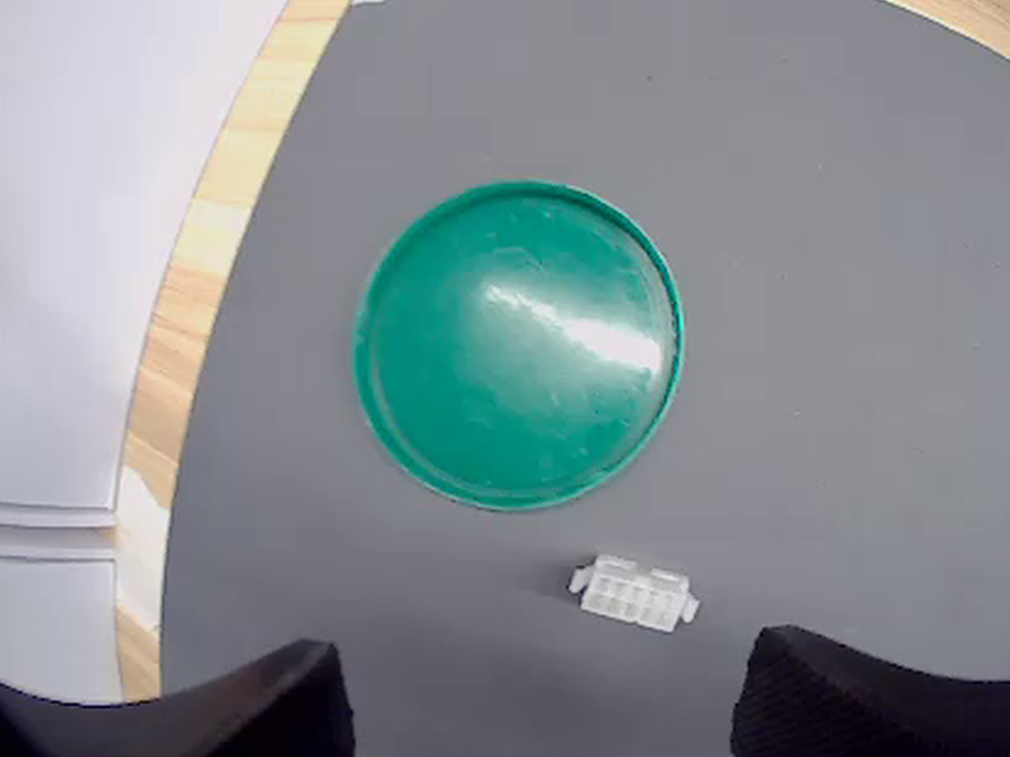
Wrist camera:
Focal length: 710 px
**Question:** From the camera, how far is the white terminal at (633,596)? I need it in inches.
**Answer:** 5.6 in

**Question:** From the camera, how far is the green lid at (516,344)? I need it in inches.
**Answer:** 7.1 in

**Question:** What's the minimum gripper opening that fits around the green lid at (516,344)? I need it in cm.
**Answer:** 8.8 cm

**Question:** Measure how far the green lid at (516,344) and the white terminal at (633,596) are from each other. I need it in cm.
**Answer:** 7.3 cm

